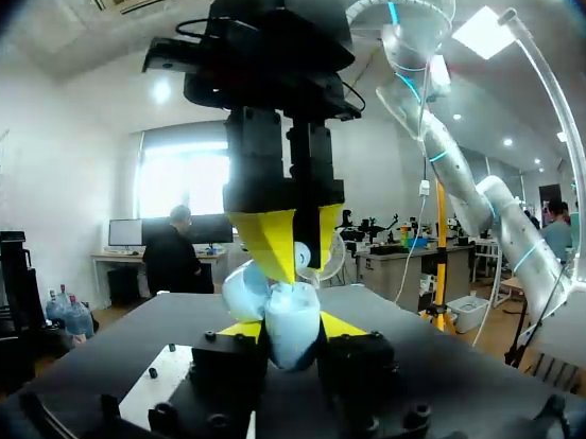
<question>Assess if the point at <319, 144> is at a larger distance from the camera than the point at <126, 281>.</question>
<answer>nope</answer>
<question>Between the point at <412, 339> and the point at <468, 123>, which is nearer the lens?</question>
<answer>the point at <412, 339></answer>
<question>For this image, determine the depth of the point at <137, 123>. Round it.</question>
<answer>2.3 m</answer>
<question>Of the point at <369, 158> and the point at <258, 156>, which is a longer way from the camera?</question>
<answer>the point at <369, 158></answer>
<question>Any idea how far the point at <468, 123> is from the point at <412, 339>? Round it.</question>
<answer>3.8 m</answer>
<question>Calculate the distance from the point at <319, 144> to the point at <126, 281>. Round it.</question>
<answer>3.1 m</answer>
